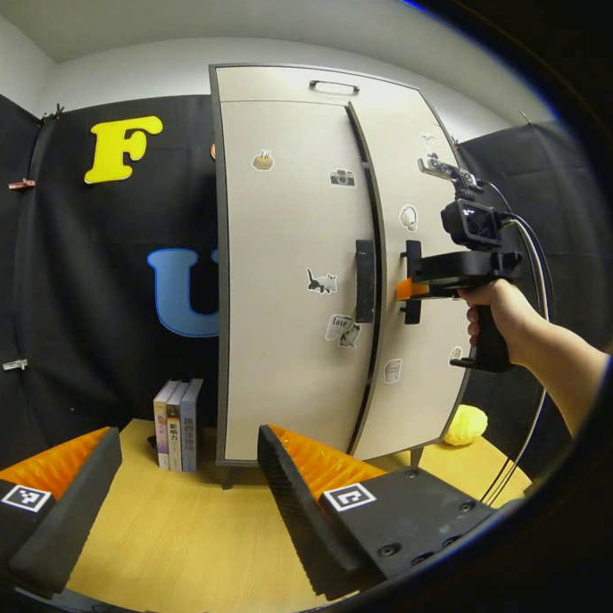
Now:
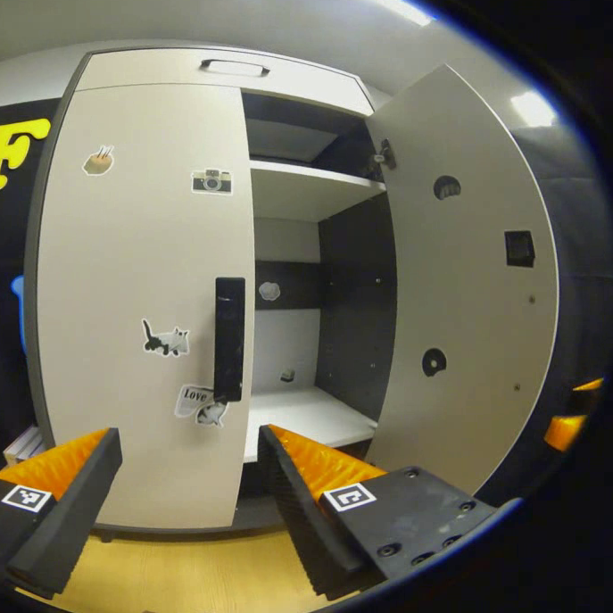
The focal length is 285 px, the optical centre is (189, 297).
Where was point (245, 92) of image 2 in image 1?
[348, 109]
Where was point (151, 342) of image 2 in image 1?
[312, 283]
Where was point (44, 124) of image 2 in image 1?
[154, 121]
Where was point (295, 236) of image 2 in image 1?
hidden
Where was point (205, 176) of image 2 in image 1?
[337, 174]
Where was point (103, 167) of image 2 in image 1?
[267, 165]
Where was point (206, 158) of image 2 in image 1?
[336, 161]
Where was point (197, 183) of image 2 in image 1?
[333, 179]
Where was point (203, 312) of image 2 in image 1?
[347, 263]
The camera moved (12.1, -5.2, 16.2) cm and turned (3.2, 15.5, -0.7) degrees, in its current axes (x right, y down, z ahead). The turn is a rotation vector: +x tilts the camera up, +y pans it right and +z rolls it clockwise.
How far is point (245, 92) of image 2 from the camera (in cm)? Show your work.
Same point in image 1: (348, 109)
Lens distortion: too large to triangulate
Depth by eye: about 32.2 cm
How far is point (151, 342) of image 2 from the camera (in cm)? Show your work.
Same point in image 1: (312, 283)
Lens distortion: too large to triangulate
Depth by eye: about 30.9 cm
